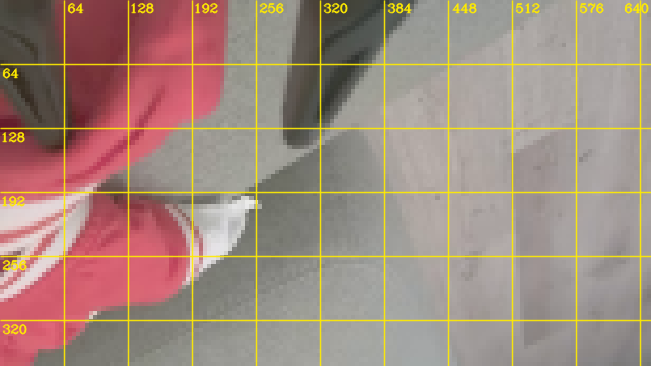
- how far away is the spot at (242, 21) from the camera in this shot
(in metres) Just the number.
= 0.179
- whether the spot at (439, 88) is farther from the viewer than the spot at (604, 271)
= no
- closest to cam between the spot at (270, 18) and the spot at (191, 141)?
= spot at (270, 18)
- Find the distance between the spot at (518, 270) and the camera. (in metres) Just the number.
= 1.506
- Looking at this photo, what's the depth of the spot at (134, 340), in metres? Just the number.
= 0.417
